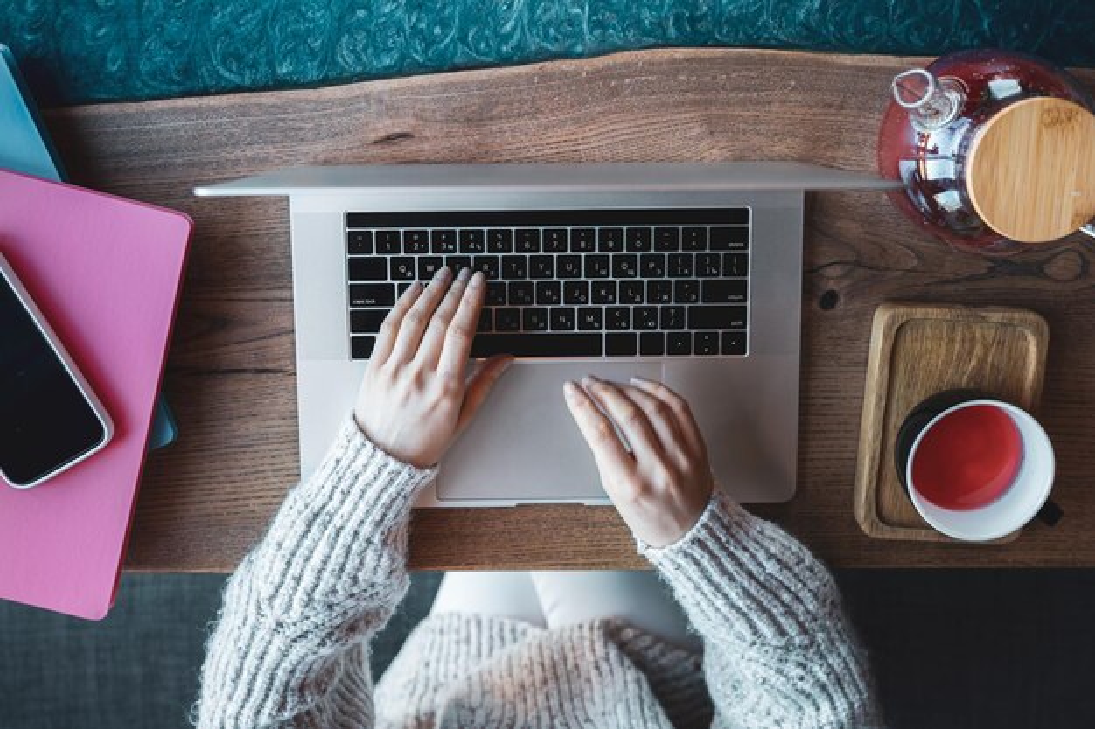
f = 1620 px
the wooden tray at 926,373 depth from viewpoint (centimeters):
109
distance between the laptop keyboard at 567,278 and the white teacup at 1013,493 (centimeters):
33
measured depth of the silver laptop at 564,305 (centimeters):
107
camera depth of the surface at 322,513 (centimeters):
107
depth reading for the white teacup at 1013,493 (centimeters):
107
